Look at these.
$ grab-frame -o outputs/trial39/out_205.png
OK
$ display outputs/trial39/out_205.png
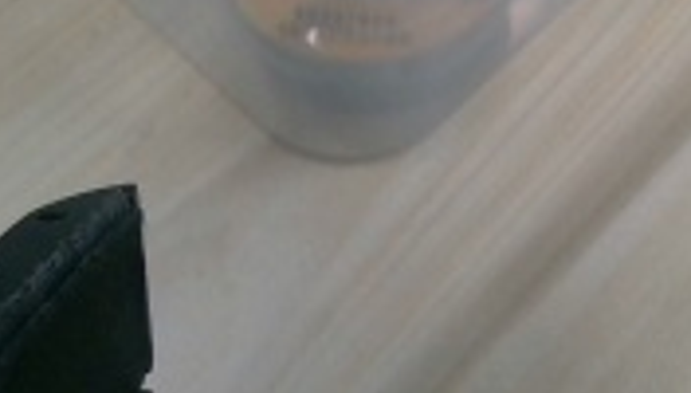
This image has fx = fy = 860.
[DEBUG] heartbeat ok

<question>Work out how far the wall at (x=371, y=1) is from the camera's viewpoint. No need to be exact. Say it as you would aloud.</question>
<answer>Twenty-two centimetres.</answer>
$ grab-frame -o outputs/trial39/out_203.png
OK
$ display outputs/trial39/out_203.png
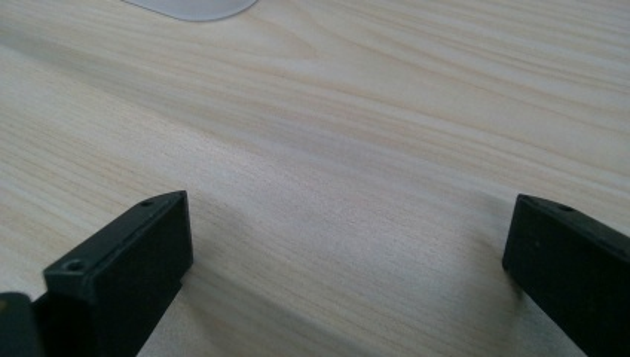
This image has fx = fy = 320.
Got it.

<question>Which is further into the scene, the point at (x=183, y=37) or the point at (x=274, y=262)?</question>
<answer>The point at (x=183, y=37).</answer>
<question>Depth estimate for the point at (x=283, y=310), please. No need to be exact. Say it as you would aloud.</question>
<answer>Nine centimetres.</answer>
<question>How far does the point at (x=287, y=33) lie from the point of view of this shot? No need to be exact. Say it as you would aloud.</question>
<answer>Fourteen centimetres.</answer>
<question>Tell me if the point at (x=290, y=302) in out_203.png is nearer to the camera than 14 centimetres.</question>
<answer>Yes.</answer>
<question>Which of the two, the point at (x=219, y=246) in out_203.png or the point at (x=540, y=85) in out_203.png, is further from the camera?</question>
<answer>The point at (x=540, y=85) in out_203.png.</answer>
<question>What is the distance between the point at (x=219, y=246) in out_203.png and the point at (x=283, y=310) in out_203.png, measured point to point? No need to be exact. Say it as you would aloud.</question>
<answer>Three centimetres.</answer>
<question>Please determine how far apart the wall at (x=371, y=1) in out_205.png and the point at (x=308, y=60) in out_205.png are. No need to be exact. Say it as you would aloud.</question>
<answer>Two centimetres.</answer>
